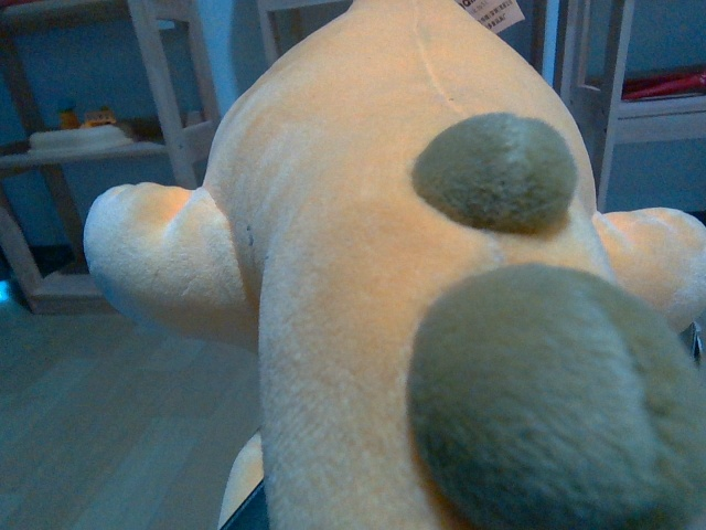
Tell me how far into the scene the plush animal at pixel [332, 277] sits, measured from the camera. (in mm) No need to be exact. About 65 millimetres.
From the camera's point of view, is the spot at pixel [489, 228] or the spot at pixel [264, 120] farther away? The spot at pixel [264, 120].
Quick sanity check: the spot at pixel [231, 288] more than 68 millimetres out from the camera? Write 1 for yes and 0 for no. 1
Find the distance between the spot at pixel [223, 190] and the camera. (in mm) No need to be exact. About 110 millimetres.
Need depth of the spot at pixel [395, 229] from the camera. (in mm) No need to be exact. About 63 millimetres.
